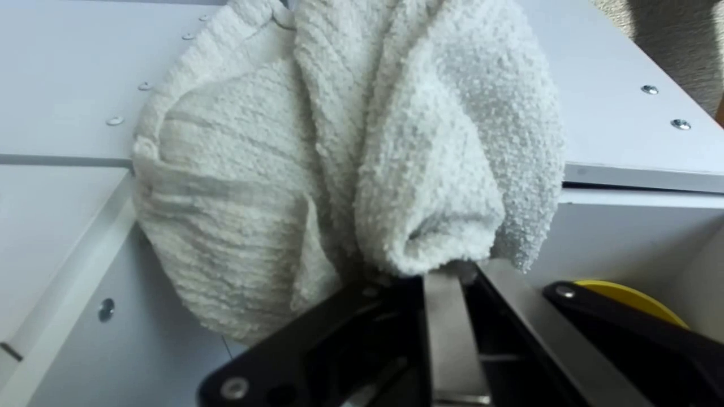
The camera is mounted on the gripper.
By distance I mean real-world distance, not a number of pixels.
the spot at (652, 203) → the spot at (361, 51) length	12.4 cm
straight-line distance the spot at (241, 273) to the spot at (616, 79)	19.7 cm
the spot at (28, 212) z distance from camera	14.6 cm
the spot at (29, 296) compared to the spot at (652, 203), nearer	the spot at (29, 296)
distance camera to the spot at (241, 273)	13.1 cm
